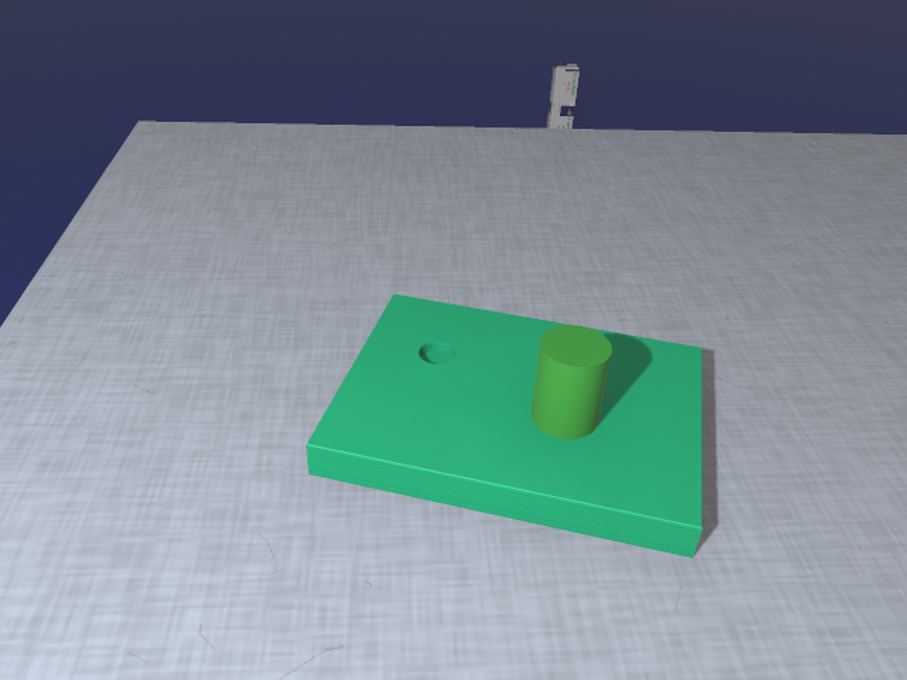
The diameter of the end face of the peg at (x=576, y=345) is 3.7 cm.
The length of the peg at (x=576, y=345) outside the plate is 4.9 cm.
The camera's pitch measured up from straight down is 54°.
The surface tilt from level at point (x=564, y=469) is 0°.
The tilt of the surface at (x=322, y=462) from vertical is 0°.
